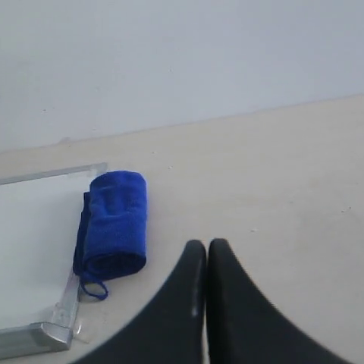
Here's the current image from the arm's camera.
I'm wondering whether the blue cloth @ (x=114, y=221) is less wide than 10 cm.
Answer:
yep
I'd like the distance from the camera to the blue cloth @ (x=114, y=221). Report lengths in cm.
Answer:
around 41.3 cm
